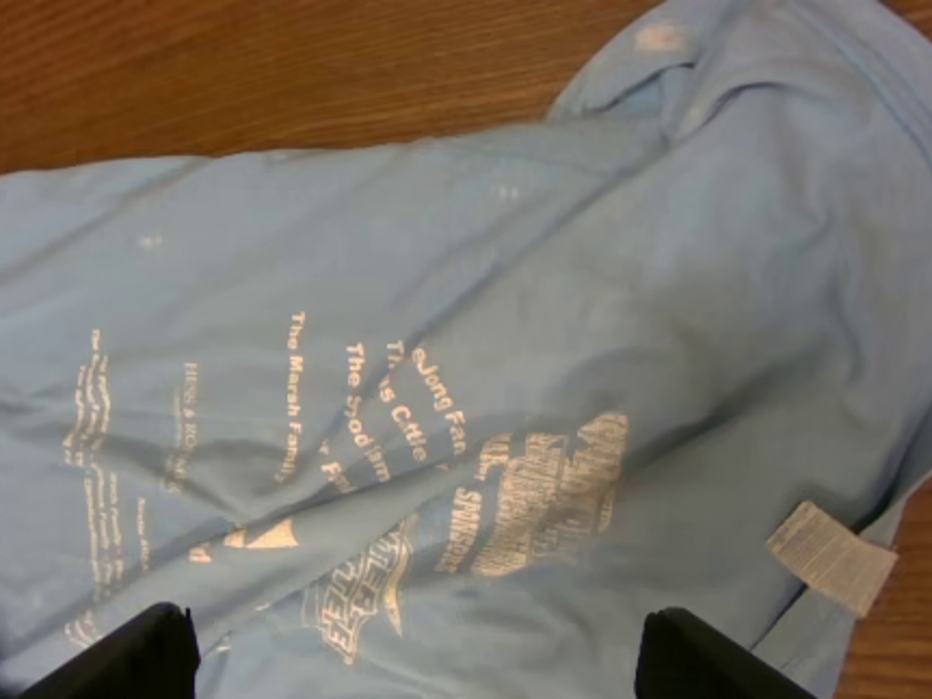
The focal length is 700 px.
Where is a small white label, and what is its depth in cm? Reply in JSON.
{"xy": [842, 565], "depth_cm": 26.7}
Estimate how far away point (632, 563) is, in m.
0.301
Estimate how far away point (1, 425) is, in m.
0.410
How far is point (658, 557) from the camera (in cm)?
29.7
